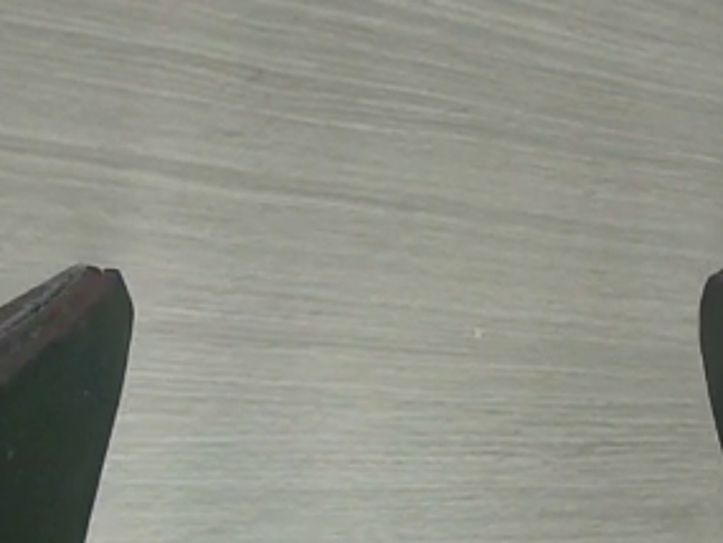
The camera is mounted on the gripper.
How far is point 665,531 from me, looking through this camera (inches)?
about 19.9 in
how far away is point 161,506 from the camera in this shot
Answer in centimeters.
about 40.3 cm
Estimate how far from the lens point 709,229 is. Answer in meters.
about 0.529 m
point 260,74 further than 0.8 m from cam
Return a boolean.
false
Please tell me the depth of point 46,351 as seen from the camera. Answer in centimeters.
about 12.2 cm
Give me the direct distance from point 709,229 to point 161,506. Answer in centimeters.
about 31.5 cm
